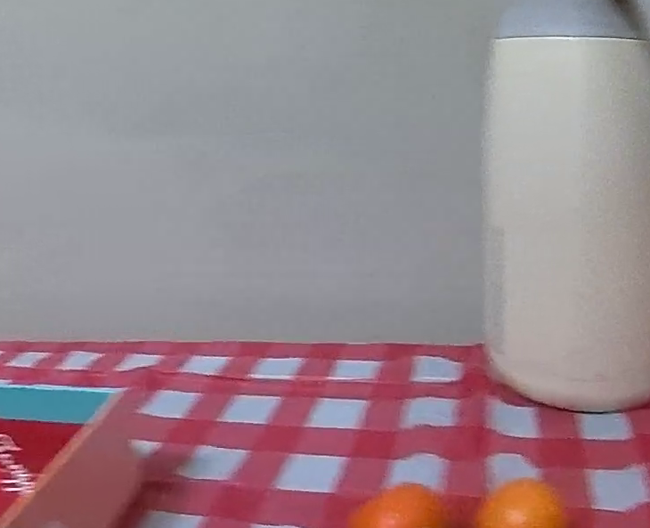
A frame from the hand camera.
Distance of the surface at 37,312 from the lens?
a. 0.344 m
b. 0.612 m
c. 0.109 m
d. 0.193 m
b

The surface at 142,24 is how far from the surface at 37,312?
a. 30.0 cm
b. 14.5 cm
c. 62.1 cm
a

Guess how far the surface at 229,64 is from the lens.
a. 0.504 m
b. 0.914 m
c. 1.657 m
a

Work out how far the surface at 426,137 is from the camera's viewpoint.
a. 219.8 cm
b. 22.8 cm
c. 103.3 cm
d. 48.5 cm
d

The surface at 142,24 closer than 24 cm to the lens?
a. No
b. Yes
a

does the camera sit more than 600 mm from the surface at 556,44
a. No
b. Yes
a

